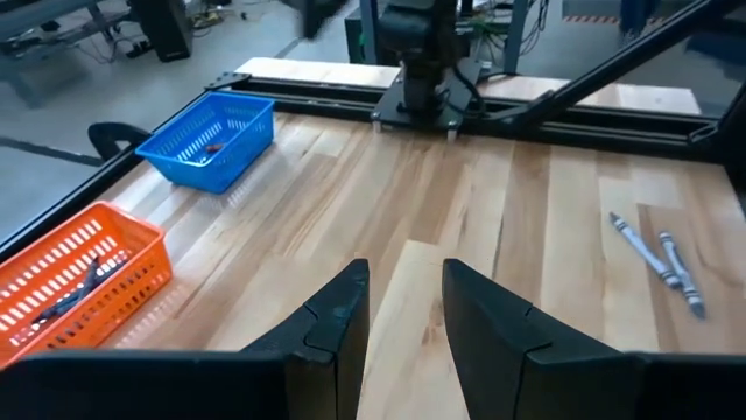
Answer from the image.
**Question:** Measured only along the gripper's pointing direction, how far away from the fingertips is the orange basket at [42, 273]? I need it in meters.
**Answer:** About 0.219 meters

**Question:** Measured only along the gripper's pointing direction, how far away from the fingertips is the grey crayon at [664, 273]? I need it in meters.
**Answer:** About 0.199 meters

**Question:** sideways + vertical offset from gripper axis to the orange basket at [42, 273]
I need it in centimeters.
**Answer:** 33.0 centimeters left, then 12.1 centimeters down

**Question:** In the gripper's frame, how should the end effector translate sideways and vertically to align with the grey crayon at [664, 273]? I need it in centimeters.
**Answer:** 24.7 centimeters right, then 10.9 centimeters down

